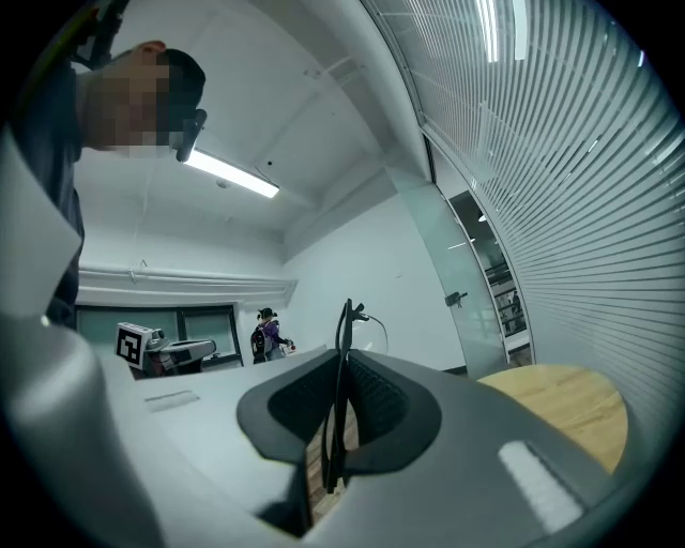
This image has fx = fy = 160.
What's the distance from my viewpoint to pixel (291, 316)? Round it. Reply in plain English.
3.1 metres or so.
How much distance separates the camera from pixel (373, 189)? Round it. Reply in plain English.
I'd estimate 2.4 metres.
Guess how far pixel (314, 156) is from the lens. Round it. Reply in plain English.
Its depth is about 2.1 metres.
Checking: how far is pixel (236, 147) from my camera right now? Round it. Reply in plain English.
About 1.5 metres from the camera.
